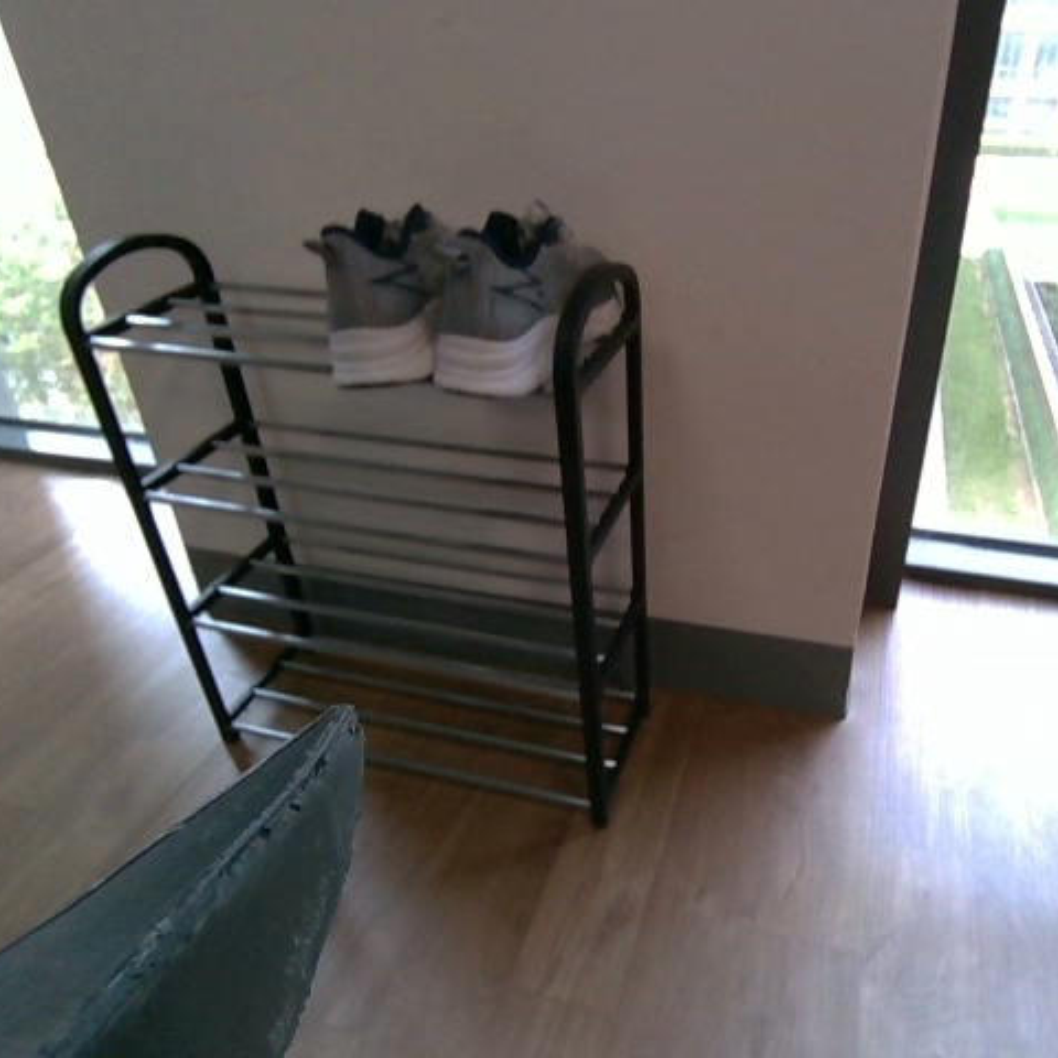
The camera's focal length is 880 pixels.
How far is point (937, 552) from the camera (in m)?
1.28
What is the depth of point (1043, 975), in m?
0.81
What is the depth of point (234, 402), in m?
0.97
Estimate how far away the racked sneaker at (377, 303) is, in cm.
72.7
